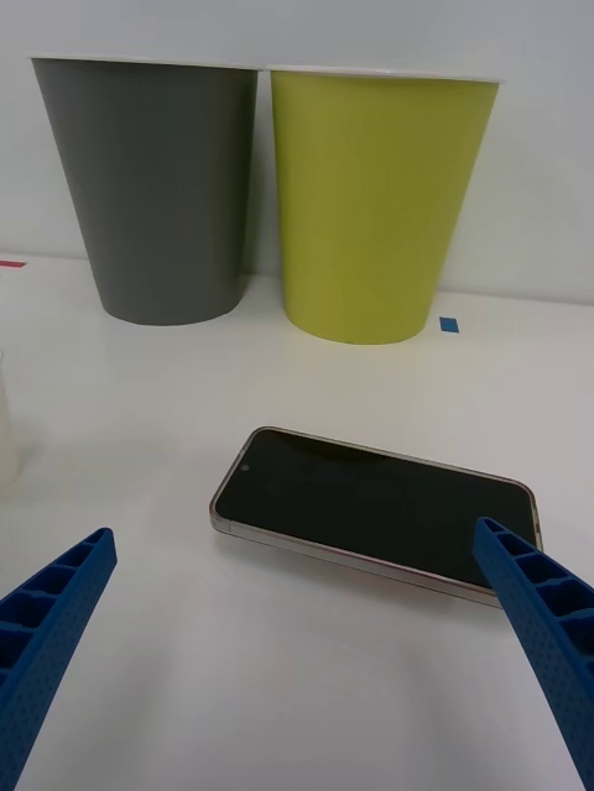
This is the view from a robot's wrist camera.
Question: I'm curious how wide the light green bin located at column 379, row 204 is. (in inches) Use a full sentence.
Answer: From the image, the width of the light green bin located at column 379, row 204 is estimated at 6.6 in.

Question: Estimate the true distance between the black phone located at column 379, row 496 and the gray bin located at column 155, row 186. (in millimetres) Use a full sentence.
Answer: The distance of the black phone located at column 379, row 496 from the gray bin located at column 155, row 186 is about 331 mm.

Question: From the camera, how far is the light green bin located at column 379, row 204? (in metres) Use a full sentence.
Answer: The camera is separated from the light green bin located at column 379, row 204 by 0.402 m.

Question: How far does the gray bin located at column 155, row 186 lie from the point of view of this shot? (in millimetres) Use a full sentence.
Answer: From the lens, the gray bin located at column 155, row 186 is about 419 mm away.

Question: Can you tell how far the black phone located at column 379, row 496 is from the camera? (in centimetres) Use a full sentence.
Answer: Measured from the camera, the black phone located at column 379, row 496 is 25.7 cm away.

